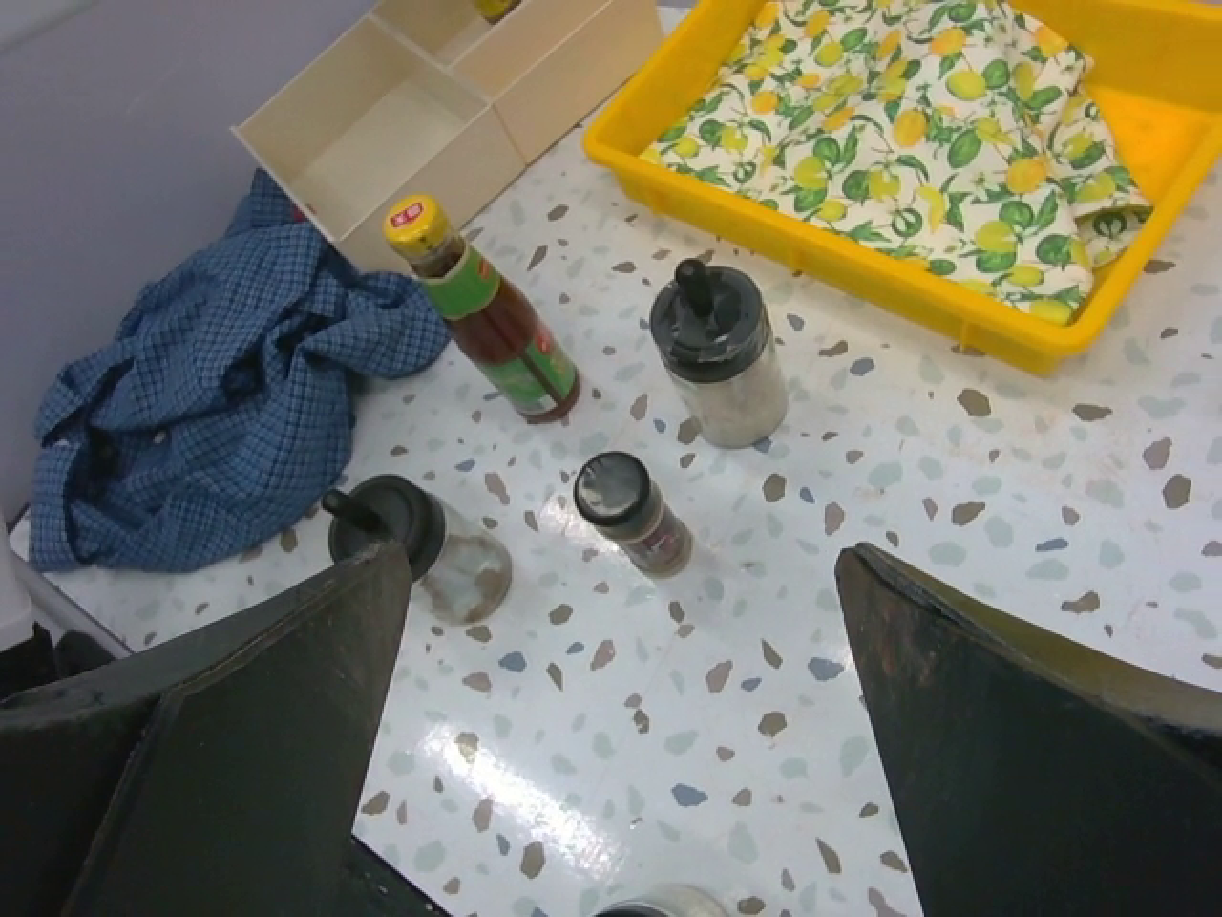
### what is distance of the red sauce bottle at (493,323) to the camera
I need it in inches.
17.3 in

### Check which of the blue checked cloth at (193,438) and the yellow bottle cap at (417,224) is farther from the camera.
The blue checked cloth

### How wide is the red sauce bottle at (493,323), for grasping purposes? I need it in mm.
45 mm

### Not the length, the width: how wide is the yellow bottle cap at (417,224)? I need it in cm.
3.2 cm

